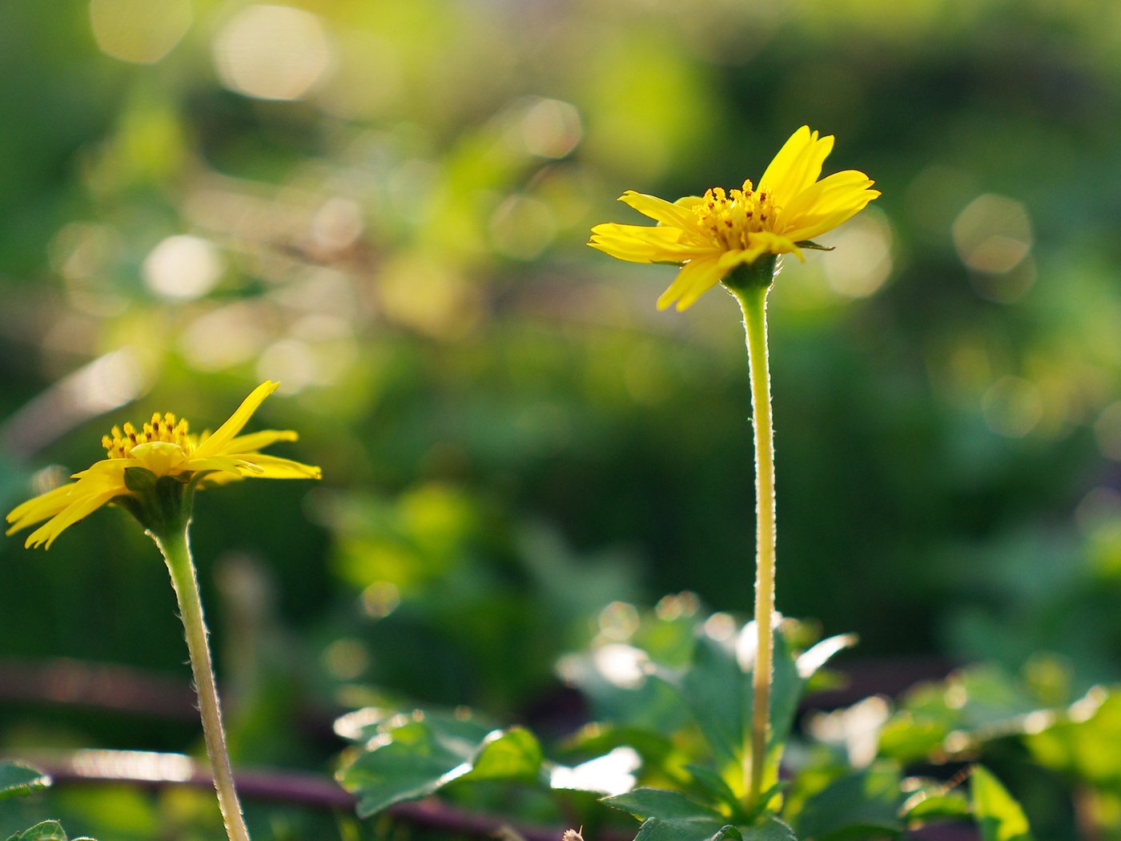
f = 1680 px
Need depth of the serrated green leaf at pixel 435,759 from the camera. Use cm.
approx. 14.4 cm
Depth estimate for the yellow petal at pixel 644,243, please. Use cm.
approx. 13.4 cm
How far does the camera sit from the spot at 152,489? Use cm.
approx. 13.3 cm
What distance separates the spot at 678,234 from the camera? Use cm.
approx. 13.6 cm
